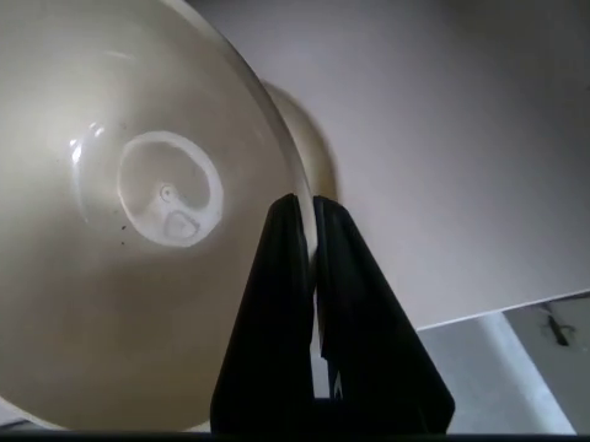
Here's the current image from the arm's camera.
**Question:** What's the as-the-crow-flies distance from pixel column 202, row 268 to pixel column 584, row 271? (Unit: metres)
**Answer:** roughly 0.172 meters

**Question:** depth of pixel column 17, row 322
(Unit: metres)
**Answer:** roughly 0.163 meters

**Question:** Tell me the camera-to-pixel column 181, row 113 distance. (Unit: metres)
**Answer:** roughly 0.169 meters

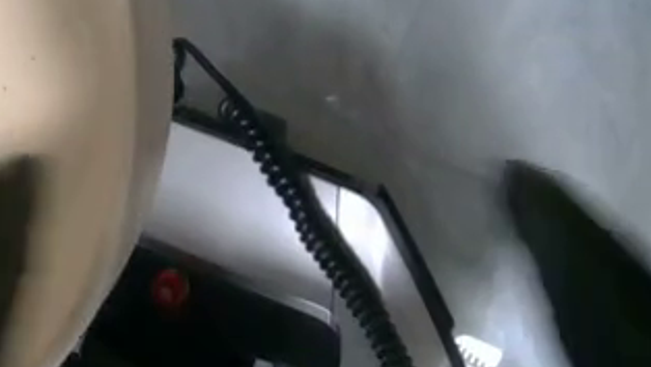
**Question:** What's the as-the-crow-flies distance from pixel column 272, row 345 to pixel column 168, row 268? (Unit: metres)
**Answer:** roughly 0.098 meters

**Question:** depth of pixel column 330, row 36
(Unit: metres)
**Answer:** roughly 0.699 meters

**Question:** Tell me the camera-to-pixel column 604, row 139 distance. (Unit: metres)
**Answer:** roughly 0.697 meters

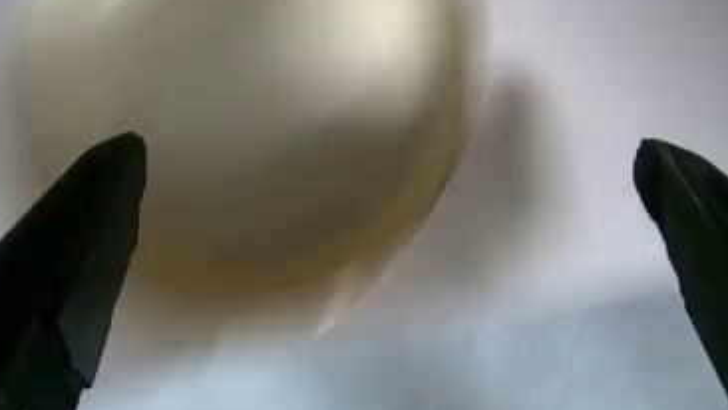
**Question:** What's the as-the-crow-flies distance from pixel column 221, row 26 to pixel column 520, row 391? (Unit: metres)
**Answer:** roughly 0.446 meters

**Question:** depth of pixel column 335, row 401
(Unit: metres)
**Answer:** roughly 0.594 meters

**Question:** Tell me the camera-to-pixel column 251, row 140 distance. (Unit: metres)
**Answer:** roughly 0.238 meters

